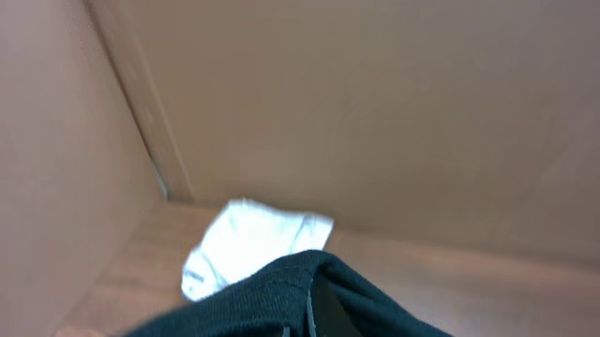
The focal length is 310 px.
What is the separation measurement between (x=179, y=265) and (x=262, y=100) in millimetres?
449

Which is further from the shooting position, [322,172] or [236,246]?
[322,172]

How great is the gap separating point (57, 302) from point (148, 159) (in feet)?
1.23

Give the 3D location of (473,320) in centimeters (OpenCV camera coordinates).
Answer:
(36.2, 31.8, 63.2)

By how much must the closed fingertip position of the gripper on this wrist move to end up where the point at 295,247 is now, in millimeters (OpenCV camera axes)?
(-11, 135, 561)

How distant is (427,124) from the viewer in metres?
0.56

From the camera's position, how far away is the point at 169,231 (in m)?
0.81

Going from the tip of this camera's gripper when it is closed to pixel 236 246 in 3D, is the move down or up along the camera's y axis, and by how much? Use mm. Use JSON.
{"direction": "down", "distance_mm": 134}

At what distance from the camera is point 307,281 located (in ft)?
0.26

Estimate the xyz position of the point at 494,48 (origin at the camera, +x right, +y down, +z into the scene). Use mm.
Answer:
(286, -179, 445)

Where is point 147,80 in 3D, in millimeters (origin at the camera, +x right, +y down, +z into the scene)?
(-321, -187, 633)

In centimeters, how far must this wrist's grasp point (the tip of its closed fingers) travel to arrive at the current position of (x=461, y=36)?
47.9

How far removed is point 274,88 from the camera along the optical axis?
1.890 ft

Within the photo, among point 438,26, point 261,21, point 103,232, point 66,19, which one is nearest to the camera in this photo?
point 438,26

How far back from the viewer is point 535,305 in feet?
2.15

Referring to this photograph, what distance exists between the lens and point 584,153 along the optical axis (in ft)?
1.77

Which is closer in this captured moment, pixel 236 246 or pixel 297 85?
pixel 297 85

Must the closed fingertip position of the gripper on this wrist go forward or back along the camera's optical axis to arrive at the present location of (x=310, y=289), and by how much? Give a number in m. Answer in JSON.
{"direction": "back", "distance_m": 0.022}

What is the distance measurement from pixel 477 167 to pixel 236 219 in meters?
0.52

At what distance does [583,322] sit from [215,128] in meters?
0.88

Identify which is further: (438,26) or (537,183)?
(537,183)

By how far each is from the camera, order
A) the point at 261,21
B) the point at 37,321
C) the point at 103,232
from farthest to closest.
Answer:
the point at 103,232 > the point at 37,321 > the point at 261,21

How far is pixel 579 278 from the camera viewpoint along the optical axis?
27.76 inches

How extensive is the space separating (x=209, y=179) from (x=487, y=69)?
0.67m

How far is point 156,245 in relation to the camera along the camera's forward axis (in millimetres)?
780

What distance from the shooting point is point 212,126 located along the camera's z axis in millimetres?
683

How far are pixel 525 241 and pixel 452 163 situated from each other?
0.33 meters
